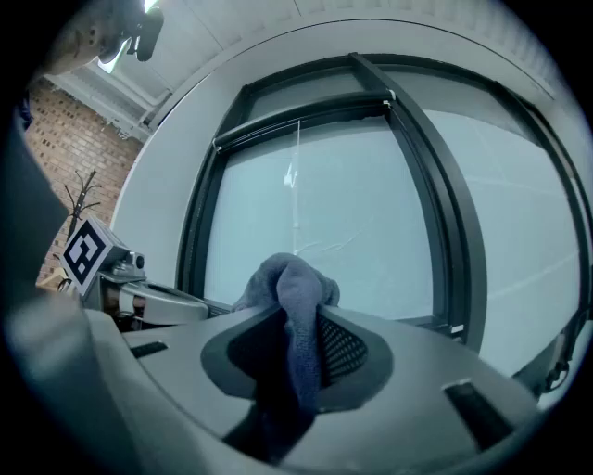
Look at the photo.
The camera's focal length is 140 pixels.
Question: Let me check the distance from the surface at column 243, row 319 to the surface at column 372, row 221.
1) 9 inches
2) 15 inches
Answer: 2

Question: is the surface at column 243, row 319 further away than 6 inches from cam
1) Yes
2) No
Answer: 2

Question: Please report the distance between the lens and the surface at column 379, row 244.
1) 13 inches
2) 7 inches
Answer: 1

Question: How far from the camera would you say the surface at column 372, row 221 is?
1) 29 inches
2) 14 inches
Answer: 2

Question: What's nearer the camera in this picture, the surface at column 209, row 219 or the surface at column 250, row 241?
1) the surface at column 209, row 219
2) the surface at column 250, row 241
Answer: 2

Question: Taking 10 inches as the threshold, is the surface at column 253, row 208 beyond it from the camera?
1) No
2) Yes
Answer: 2

